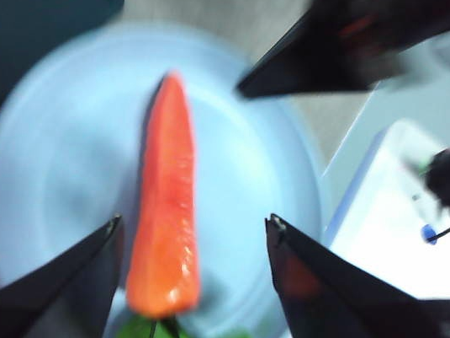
Which way is the white box at (393, 227), left or right of the gripper jaws?
right
Which way is the plate at (65, 166), left or right of the gripper jaws?
left
Which way is the carrot at (165, 201), left or right of the gripper jaws?
left
